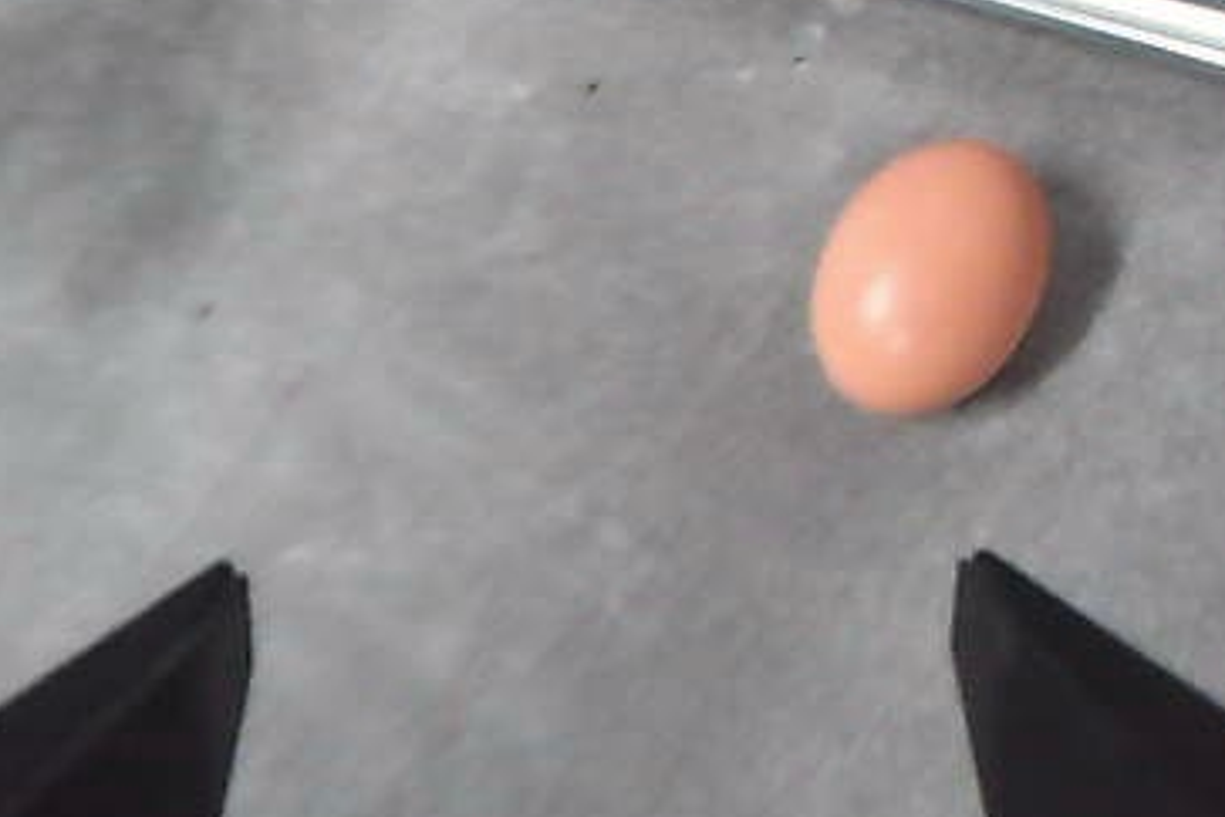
Does the width of the egg exceed 90 millimeters? Write 1 for yes and 0 for no.
0
How far is the grey table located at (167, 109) from me, looking through this camera?
roughly 462 millimeters
What's the camera's distance to the egg?
roughly 292 millimeters
